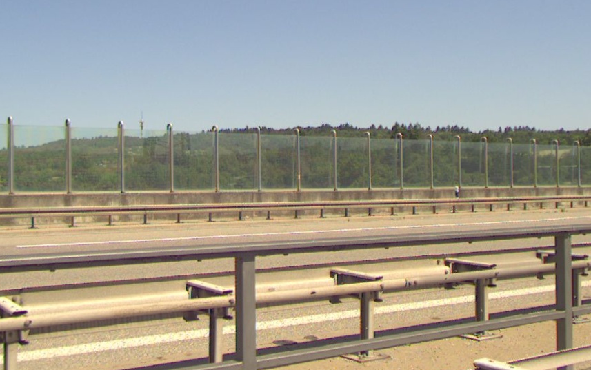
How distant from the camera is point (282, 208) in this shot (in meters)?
28.5

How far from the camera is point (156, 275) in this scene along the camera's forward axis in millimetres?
10004

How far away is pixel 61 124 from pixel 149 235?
7.43 m

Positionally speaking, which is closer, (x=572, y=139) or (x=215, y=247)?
(x=215, y=247)

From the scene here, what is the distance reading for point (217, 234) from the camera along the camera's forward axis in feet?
58.4

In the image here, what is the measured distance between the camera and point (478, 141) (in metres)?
36.3

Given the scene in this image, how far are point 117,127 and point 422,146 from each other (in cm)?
1601

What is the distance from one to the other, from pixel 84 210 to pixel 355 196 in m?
11.6

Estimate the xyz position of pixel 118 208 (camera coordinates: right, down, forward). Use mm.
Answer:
(-6087, 773, 22864)

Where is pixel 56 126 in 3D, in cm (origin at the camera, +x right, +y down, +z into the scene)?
(-836, -193, 2286)

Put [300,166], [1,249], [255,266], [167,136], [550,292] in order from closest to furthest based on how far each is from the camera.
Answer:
1. [550,292]
2. [255,266]
3. [1,249]
4. [167,136]
5. [300,166]

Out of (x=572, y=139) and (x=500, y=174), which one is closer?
(x=500, y=174)

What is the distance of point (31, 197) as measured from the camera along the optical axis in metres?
22.2

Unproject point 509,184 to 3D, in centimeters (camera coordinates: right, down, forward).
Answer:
(1121, -3, 3745)

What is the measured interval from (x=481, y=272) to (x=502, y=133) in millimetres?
33085

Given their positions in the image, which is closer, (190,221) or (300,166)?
(190,221)

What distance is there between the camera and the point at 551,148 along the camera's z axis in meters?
39.8

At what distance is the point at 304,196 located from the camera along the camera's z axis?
91.0ft

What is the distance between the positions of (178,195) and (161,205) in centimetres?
182

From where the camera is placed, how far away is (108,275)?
10.00 meters

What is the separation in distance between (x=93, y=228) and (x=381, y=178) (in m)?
15.8

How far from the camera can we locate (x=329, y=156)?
98.4ft

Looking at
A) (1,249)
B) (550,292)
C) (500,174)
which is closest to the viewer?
(550,292)
